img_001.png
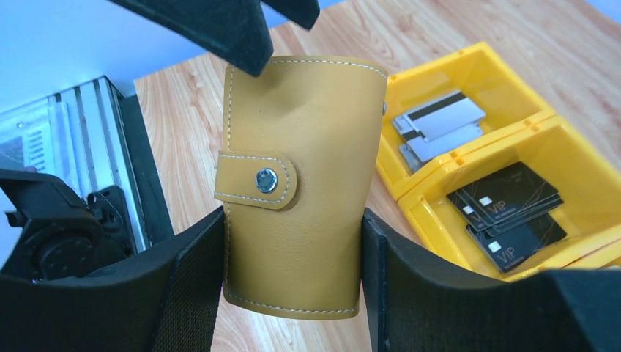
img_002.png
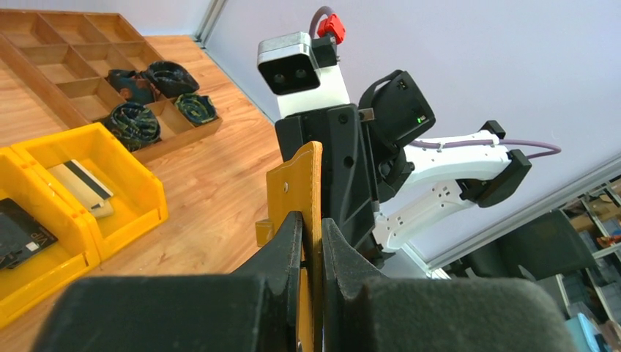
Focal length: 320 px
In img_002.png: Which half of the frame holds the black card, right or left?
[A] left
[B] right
[A] left
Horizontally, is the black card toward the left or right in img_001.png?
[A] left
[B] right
[B] right
